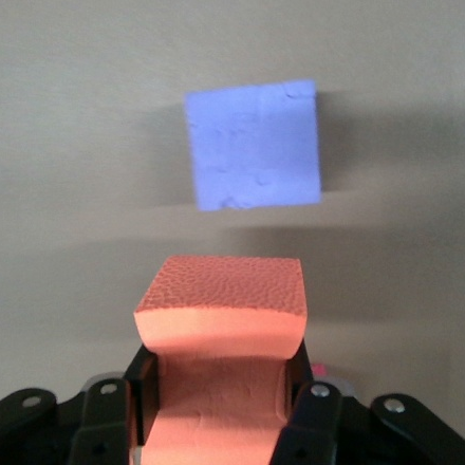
Input: What does the purple cube near (253, 147) measure across? Roughly is fine.
Output: 60 millimeters
Input: Could you estimate how far the purple cube near (253, 147) is from the camera? Roughly is fine.
Output: 195 millimeters
Input: How far away from the viewer does the orange block near (222, 302) sit? Roughly is fine.
Output: 144 millimeters
